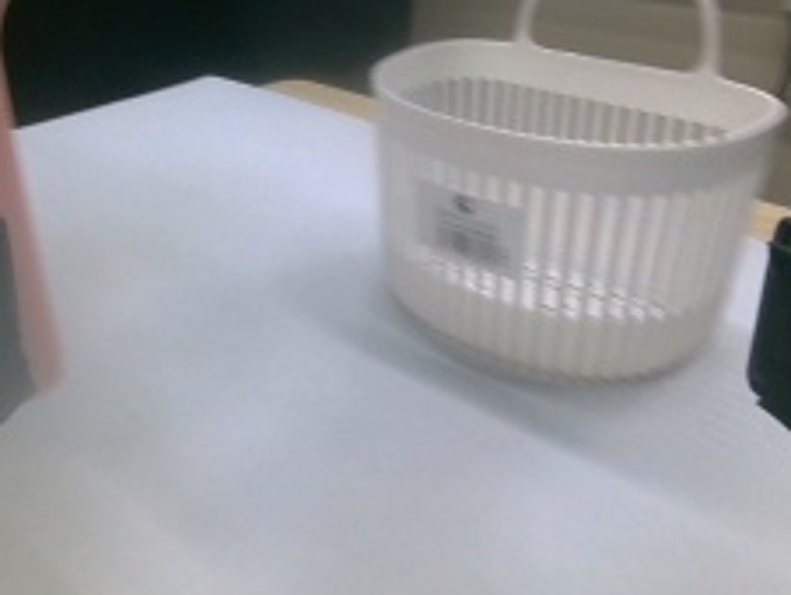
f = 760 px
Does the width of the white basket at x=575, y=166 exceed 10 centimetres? Yes
